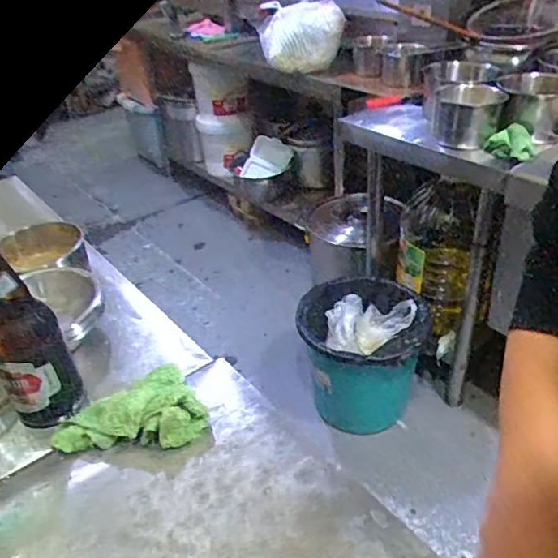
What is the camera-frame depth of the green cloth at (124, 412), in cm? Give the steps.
Opposite edges: (52, 447), (185, 375)
True size across the view ≈ 16.7 cm
Apparent size = sqrt((185 - 52)^2 + (447 - 375)^2) = 151 px
Focal length ≈ 550 px
Distance = focal length * true size / apparent size = 550 * 16.7 / 151 = 60.8 cm
